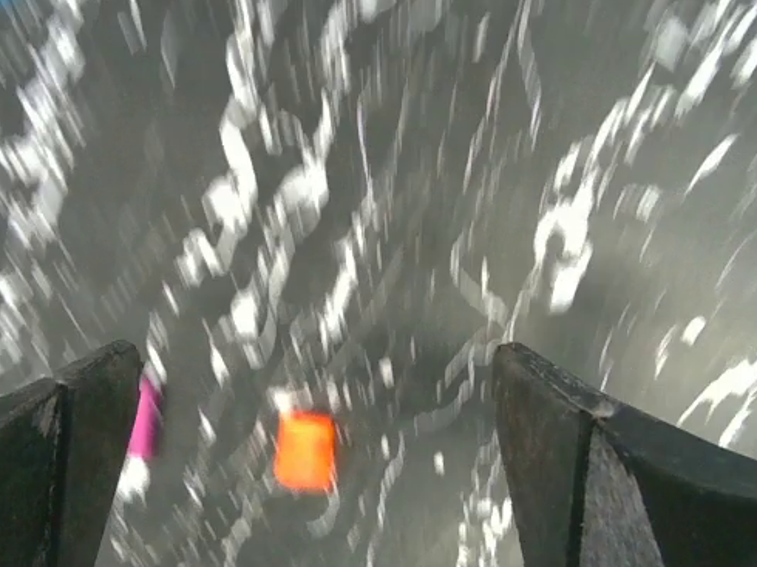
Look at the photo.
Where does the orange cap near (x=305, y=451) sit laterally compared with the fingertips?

0.012 metres to the left.

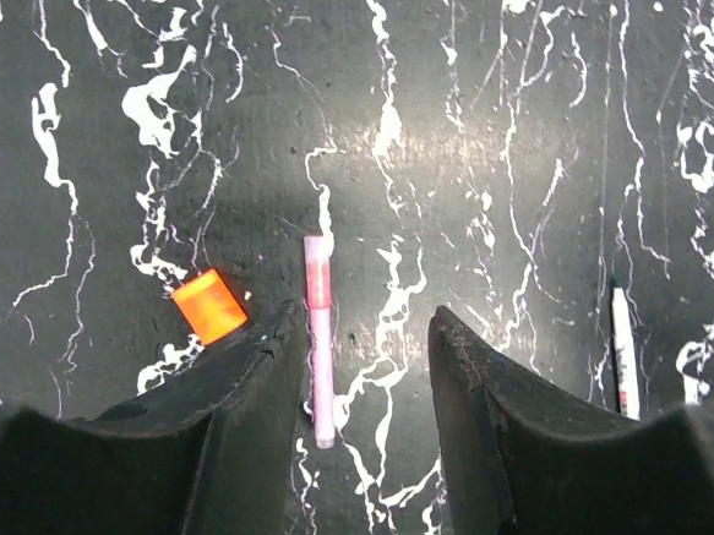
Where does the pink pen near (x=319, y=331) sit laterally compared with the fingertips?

0.027 metres to the left.

